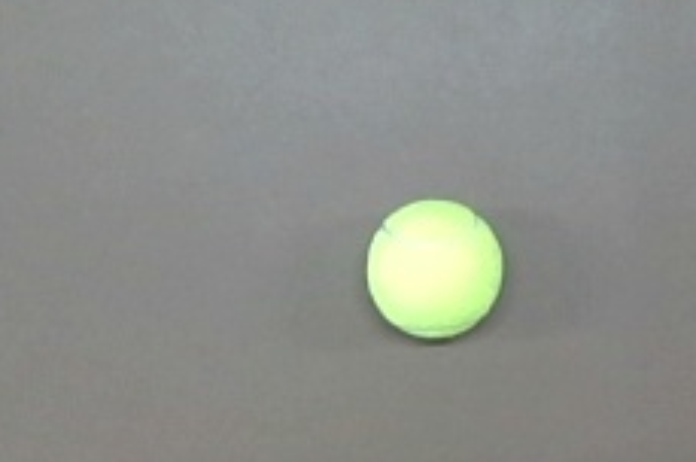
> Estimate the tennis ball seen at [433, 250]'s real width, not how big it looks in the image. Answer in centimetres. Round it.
6 cm.
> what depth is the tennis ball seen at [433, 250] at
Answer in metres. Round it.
0.56 m.
